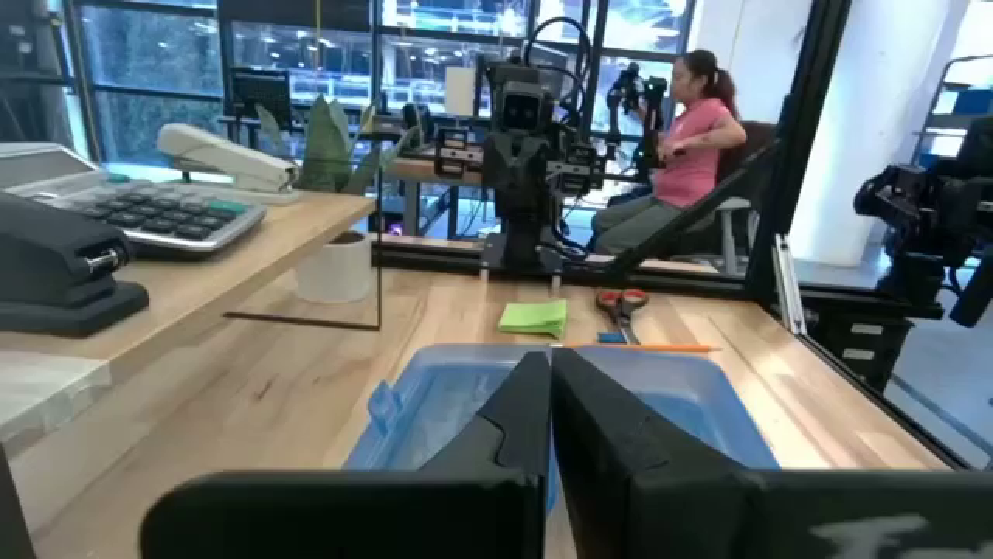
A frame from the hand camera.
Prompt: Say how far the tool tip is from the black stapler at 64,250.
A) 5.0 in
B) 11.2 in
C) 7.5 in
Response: C) 7.5 in

